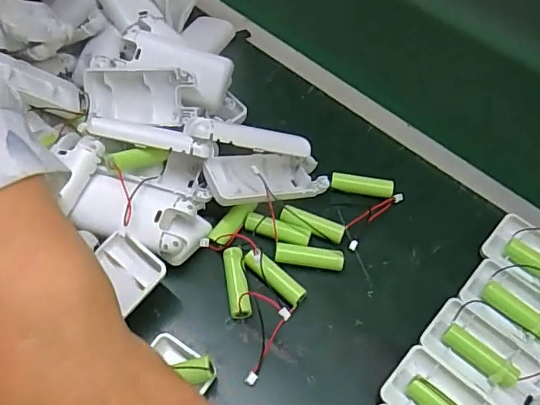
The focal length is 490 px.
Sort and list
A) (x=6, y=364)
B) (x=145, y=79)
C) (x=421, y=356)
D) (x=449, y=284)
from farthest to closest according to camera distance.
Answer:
(x=145, y=79), (x=449, y=284), (x=421, y=356), (x=6, y=364)

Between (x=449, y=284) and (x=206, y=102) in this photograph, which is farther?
(x=206, y=102)

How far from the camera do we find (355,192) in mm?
396

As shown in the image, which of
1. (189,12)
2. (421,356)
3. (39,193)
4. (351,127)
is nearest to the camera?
(39,193)

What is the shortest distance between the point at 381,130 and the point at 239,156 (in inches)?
5.50

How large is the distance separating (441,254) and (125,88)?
11.08 inches

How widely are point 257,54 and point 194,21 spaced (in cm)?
7.0

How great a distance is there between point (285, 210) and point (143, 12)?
22.3cm

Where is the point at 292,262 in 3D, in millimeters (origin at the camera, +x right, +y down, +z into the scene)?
(16, 44, 357)

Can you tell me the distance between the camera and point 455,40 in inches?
21.15

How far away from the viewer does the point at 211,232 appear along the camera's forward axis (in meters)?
0.362

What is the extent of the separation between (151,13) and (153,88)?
87mm

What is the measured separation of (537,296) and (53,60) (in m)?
0.419

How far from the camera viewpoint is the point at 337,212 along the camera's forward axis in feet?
1.294

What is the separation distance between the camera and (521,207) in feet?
1.333

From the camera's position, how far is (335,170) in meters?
0.400

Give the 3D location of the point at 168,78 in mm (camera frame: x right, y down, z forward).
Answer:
(-80, -98, 389)

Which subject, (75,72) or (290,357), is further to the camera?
(75,72)

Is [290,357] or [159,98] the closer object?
[290,357]

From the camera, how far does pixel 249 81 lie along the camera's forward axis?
1.532 feet

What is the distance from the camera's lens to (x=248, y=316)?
33.7cm

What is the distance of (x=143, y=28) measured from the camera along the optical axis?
414 mm

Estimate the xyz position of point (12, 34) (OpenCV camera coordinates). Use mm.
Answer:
(-192, -125, 367)
